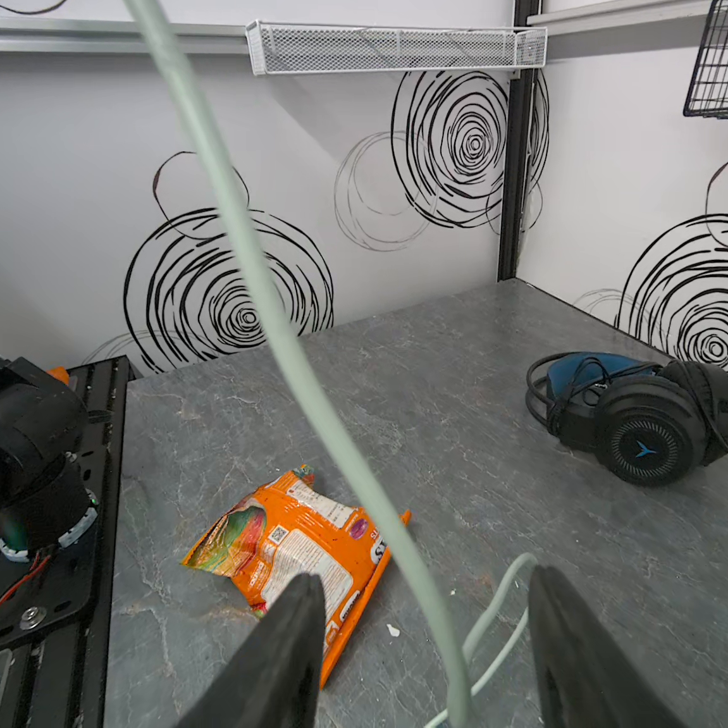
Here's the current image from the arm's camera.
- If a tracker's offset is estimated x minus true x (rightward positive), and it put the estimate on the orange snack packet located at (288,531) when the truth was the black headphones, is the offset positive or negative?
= negative
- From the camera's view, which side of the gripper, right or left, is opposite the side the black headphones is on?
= left
